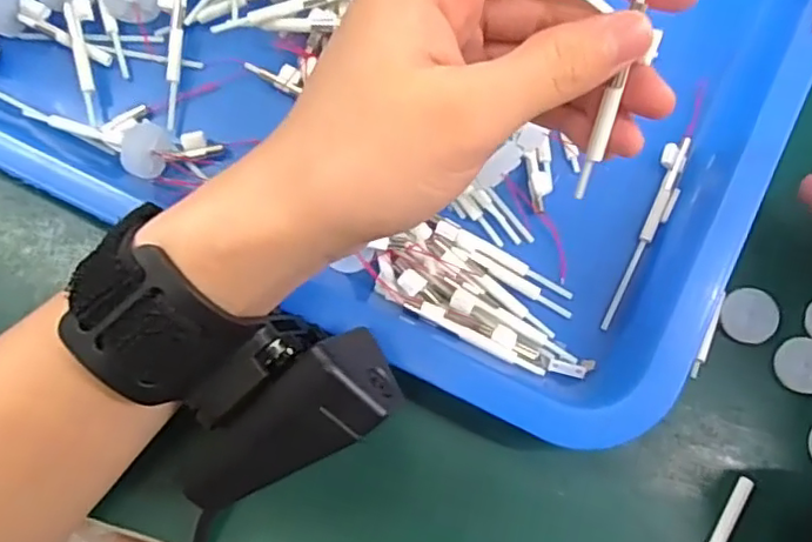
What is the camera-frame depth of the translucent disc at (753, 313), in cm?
26.9
